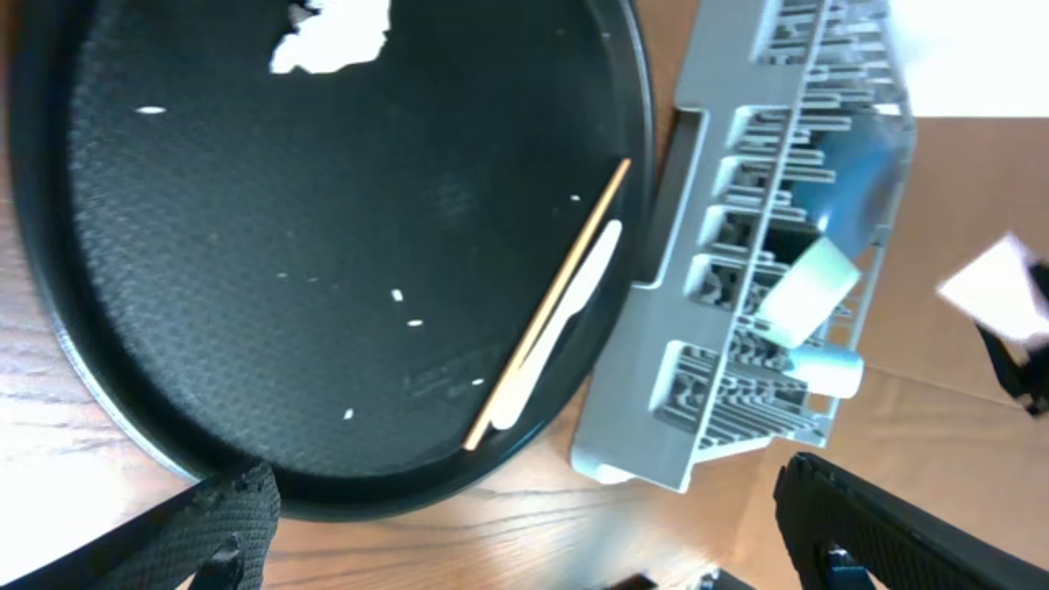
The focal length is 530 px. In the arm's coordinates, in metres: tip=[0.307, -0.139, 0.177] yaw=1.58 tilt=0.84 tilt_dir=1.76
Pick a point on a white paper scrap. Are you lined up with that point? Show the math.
White paper scrap: pixel (333, 33)
Going straight down, the gripper lands at: (191, 279)
Offset right in the picture ≈ 0.064 m
Offset up in the picture ≈ 0.094 m
Picture right, in the arm's axes = (cos(yaw), sin(yaw)) = (cos(1.58), sin(1.58)) = (-0.009, 1.000)
Picture up, in the arm's axes = (-sin(yaw), cos(yaw)) = (-1.000, -0.009)
Move = offset right × picture right + offset up × picture up = 0.064 × (-0.009, 1.000) + 0.094 × (-1.000, -0.009) = (-0.095, 0.063) m
Target = tip + move = (0.307, -0.139) + (-0.095, 0.063) = (0.212, -0.076) m
Length of the move = √((-0.095)² + 0.063²) = 0.114 m
Lined up (within 0.02 m)? 0.114 ≥ 0.02, so no
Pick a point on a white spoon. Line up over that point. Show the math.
White spoon: pixel (564, 320)
Going straight down, the gripper lands at: (191, 279)
Offset right in the picture ≈ 0.229 m
Offset up in the picture ≈ -0.080 m
Picture right, in the arm's axes = (cos(yaw), sin(yaw)) = (cos(1.58), sin(1.58)) = (-0.009, 1.000)
Picture up, in the arm's axes = (-sin(yaw), cos(yaw)) = (-1.000, -0.009)
Move = offset right × picture right + offset up × picture up = 0.229 × (-0.009, 1.000) + (-0.080) × (-1.000, -0.009) = (0.078, 0.230) m
Target = tip + move = (0.307, -0.139) + (0.078, 0.230) = (0.385, 0.091) m
Length of the move = √(0.078² + 0.230²) = 0.243 m
Lined up before the move (within 0.02 m)? 0.243 ≥ 0.02, so no
